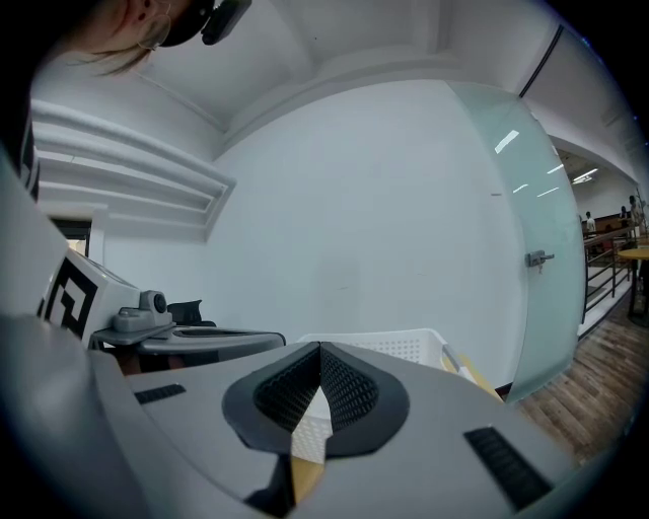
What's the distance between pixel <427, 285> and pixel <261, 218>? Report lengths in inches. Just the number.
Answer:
45.9
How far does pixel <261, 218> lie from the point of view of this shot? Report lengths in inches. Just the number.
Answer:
42.0
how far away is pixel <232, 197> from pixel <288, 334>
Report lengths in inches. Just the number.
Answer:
47.8
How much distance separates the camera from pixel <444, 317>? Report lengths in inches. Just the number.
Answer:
27.7
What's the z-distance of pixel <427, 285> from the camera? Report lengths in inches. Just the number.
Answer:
29.2
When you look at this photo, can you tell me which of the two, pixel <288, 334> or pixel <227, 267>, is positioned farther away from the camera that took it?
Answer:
pixel <227, 267>
